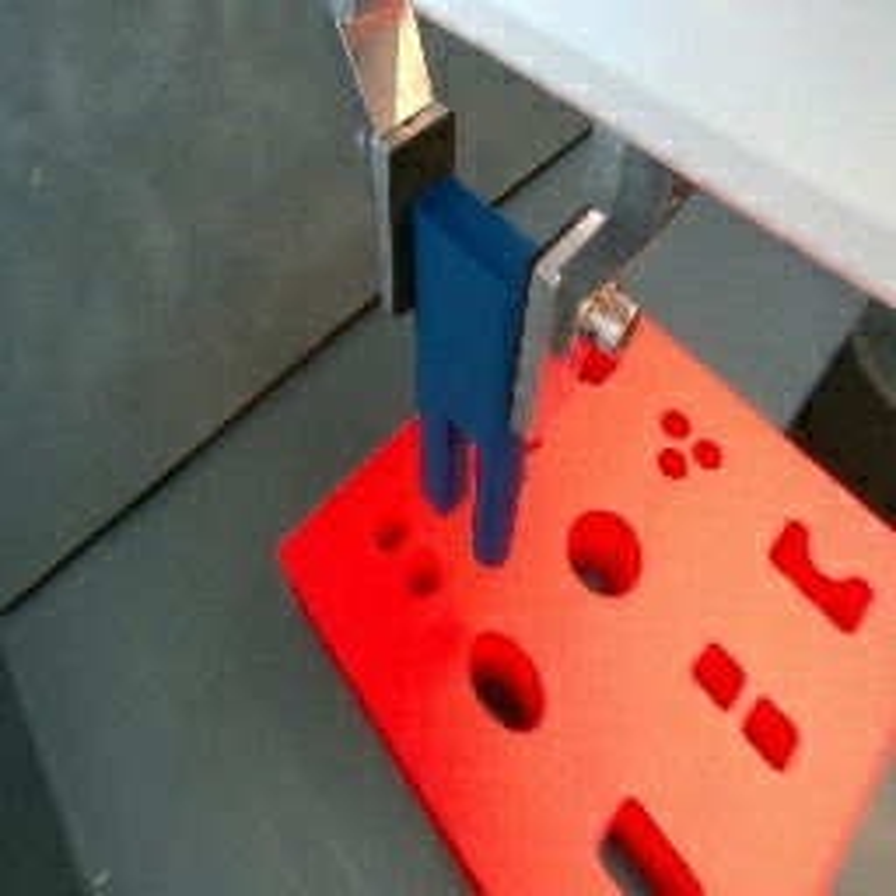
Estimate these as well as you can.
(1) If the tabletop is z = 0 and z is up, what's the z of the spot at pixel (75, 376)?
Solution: approximately 5.3 cm
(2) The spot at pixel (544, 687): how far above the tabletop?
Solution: approximately 5.0 cm
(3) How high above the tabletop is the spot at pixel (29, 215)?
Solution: approximately 10.3 cm
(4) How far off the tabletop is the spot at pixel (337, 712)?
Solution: approximately 0.0 cm
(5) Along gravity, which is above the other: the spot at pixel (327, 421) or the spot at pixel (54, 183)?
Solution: the spot at pixel (54, 183)
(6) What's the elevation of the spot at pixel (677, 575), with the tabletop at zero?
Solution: approximately 5.0 cm
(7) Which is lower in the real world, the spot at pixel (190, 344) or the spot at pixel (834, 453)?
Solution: the spot at pixel (834, 453)
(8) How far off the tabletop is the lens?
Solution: approximately 28.8 cm
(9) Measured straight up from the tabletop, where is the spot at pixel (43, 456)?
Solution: approximately 3.8 cm
